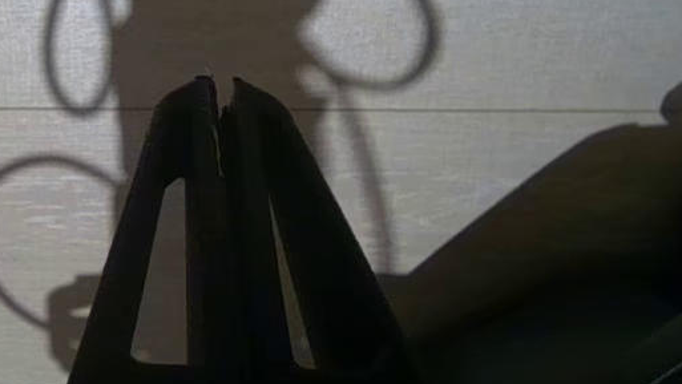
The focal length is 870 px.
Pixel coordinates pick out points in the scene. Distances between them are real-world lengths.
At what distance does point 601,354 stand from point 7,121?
324mm

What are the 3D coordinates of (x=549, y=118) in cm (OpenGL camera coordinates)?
(11.1, 4.1, -51.6)

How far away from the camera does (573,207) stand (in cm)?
54.3

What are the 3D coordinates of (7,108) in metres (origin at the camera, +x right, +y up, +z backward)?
(-0.182, 0.046, -0.452)

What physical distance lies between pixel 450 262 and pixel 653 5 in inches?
6.96

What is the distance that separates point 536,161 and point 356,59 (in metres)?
0.122

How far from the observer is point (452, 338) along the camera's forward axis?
55.5 centimetres

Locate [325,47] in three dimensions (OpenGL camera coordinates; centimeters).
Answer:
(-1.0, 7.8, -47.3)

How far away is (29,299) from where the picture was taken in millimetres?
504

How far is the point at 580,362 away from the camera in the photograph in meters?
0.460

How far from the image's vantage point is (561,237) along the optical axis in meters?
0.550

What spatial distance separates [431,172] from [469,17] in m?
0.089

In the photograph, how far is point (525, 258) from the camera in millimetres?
551

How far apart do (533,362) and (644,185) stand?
0.439ft

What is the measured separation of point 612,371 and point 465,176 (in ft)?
0.531

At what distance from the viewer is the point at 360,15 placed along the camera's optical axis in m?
0.470

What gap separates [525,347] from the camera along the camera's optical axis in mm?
501

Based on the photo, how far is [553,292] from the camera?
55.2 cm
